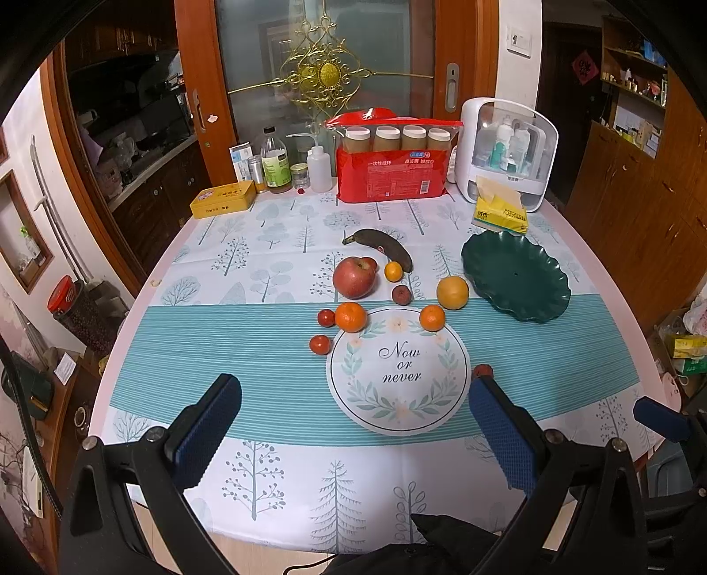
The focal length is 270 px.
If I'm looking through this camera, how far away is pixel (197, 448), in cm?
7.0 cm
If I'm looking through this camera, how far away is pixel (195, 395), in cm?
33.6 cm
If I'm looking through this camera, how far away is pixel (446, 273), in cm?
47.6 cm
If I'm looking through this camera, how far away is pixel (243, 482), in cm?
25.8 cm
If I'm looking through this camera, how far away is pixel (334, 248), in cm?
53.5 cm
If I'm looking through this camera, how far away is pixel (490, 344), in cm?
37.4 cm
